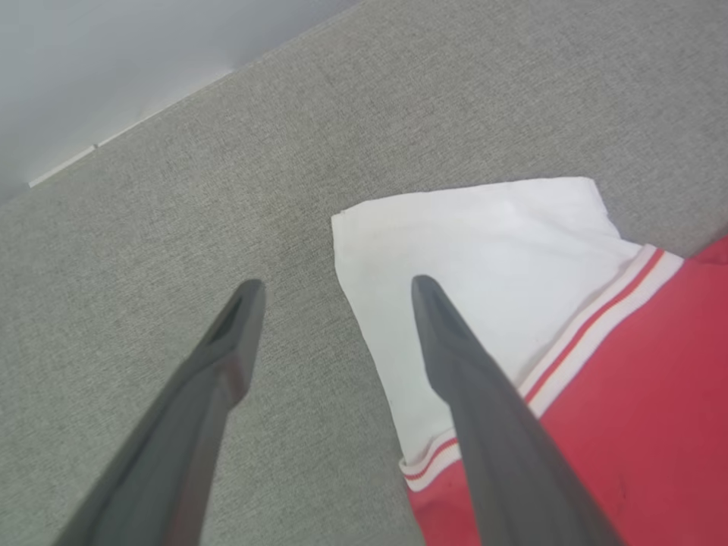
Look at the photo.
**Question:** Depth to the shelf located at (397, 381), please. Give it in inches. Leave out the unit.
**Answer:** not found

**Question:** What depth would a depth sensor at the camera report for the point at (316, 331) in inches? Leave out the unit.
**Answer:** 7.5

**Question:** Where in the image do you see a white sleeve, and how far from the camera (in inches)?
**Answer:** (480, 250), 7.4 inches

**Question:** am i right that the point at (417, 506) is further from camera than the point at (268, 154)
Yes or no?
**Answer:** no

